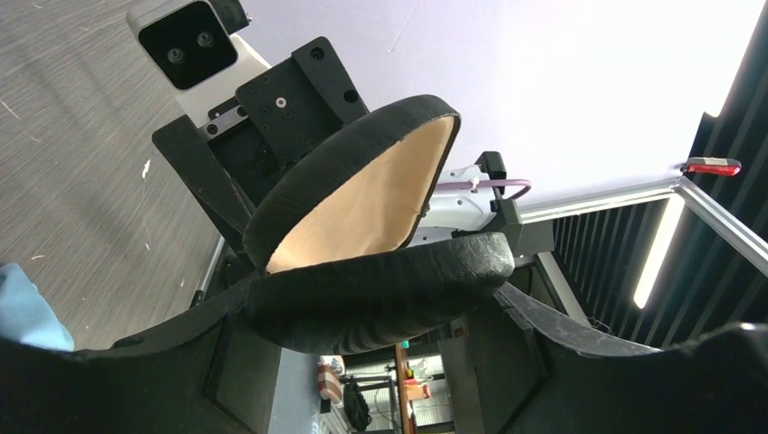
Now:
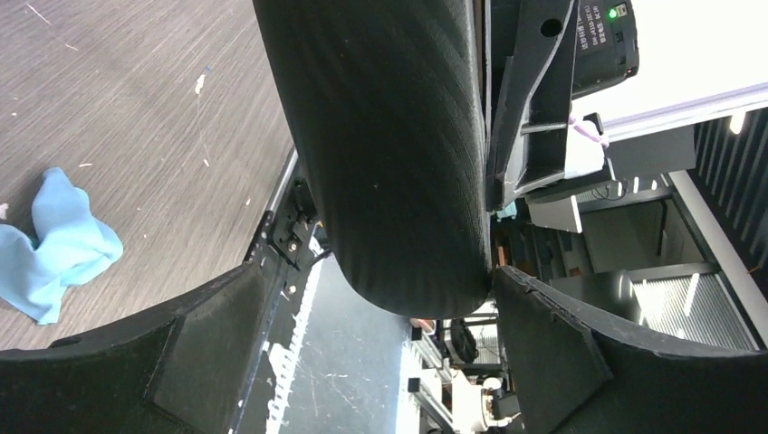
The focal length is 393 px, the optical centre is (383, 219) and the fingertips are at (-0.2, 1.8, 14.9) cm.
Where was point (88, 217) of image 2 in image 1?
[50, 316]
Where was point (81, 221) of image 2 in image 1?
[45, 321]
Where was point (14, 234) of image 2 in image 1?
out of view
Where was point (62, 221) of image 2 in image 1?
[28, 321]
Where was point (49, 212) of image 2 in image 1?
[14, 314]
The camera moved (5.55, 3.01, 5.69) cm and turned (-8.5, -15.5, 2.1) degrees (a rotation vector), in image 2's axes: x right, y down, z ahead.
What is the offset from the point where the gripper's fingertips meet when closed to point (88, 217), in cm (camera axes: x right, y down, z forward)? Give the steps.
Same point in image 1: (50, 316)
Lens distortion: small
Corrected for the turn = (50, 316) rotated by (8.5, 15.5, -2.1) degrees = (209, 254)
Parallax in x = 209 − 88 = 121 px
Pixels from centre = 209 − 383 = -174 px
Depth = (focal length × move right − pixels from centre × move ahead) ÷ parallax = (393 × 5.55 − (-174) × 5.69) ÷ 121 = (2181.15 − (-990.06)) ÷ 121 = 3171.21 ÷ 121 = 26.2 cm
Right of the camera ≈ -20.0 cm
Down from the camera ≈ -0.1 cm
From the fingertips = (right, down, depth) − fingertips = (-20.0, -0.1, 26.2) − (-0.2, 1.8, 14.9) = (-19.8, -1.9, 11.3) cm
Would the fingertips close on that exact spot? no
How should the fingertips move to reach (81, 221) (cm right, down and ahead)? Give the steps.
Same point in image 1: (45, 321)
Lens distortion: small
Corrected for the turn = (45, 321) rotated by (8.5, 15.5, -2.1) degrees = (206, 257)
Parallax in x = 206 − 81 = 125 px
Pixels from centre = 206 − 383 = -177 px
Depth = (focal length × move right − pixels from centre × move ahead) ÷ parallax = (393 × 5.55 − (-177) × 5.69) ÷ 125 = (2181.15 − (-1007.13)) ÷ 125 = 3188.28 ÷ 125 = 25.5 cm
Right of the camera ≈ -20.0 cm
Down from the camera ≈ 0.1 cm
From the fingertips = (right, down, depth) − fingertips = (-20.0, 0.1, 25.5) − (-0.2, 1.8, 14.9) = (-19.8, -1.7, 10.6) cm
Would the fingertips close on that exact spot? no
